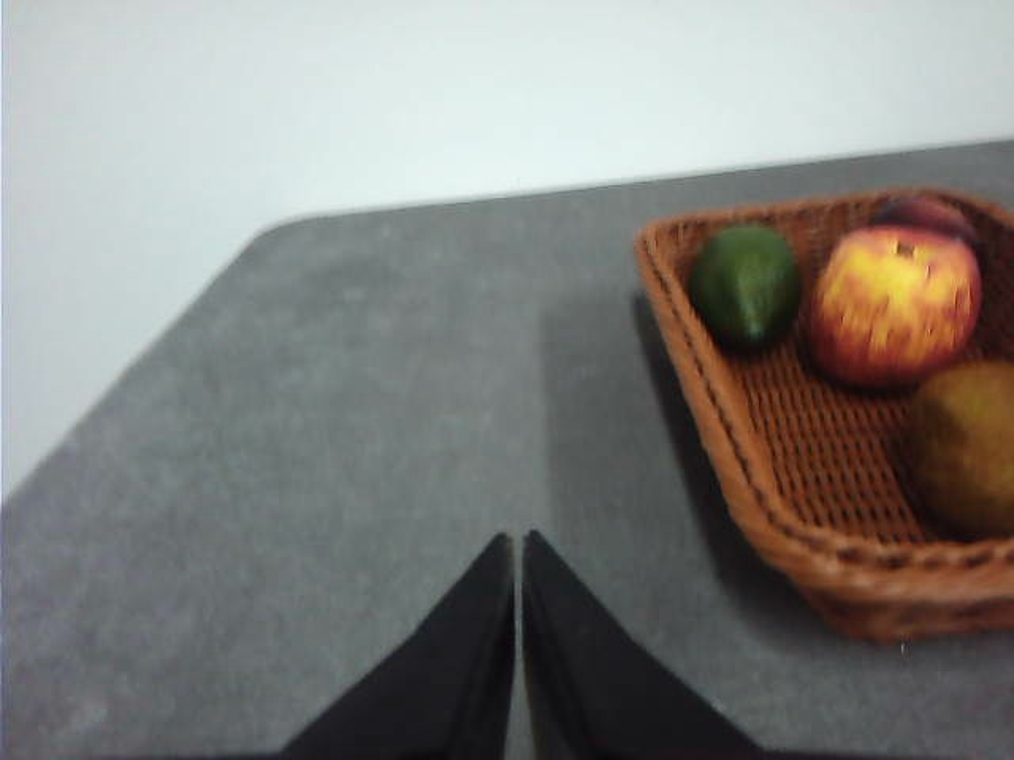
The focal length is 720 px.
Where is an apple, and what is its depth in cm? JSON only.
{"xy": [895, 306], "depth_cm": 30.4}
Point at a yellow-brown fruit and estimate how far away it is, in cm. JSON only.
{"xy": [965, 448], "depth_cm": 24.2}
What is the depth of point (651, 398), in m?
0.377
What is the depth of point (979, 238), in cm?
36.8
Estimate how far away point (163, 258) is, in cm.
74.1
